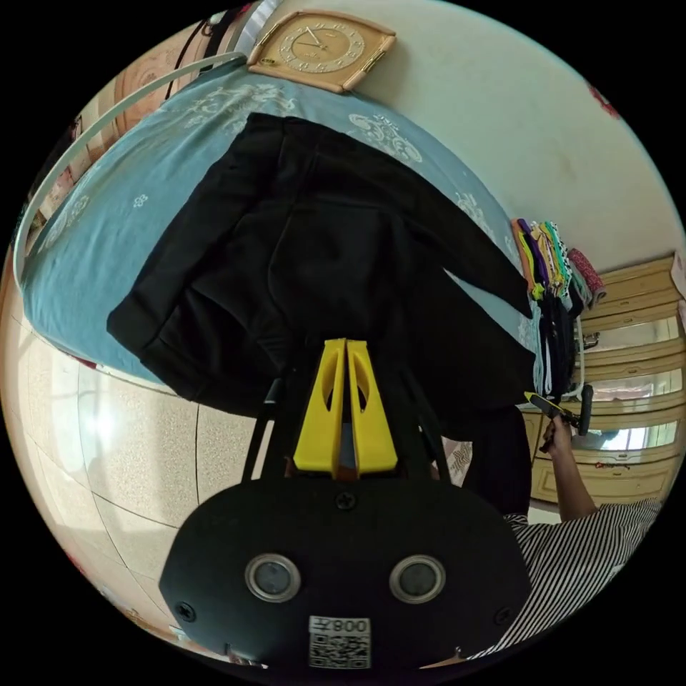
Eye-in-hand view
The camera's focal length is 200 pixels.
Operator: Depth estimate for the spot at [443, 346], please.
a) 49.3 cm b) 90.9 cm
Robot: a)
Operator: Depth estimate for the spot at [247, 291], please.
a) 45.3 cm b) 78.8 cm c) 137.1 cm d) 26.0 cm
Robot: d)
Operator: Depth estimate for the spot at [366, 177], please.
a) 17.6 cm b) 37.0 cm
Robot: b)
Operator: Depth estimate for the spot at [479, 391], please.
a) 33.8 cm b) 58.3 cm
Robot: b)
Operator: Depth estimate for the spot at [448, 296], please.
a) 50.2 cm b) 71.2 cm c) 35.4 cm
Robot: a)
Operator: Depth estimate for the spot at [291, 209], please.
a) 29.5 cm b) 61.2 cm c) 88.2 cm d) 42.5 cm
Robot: a)
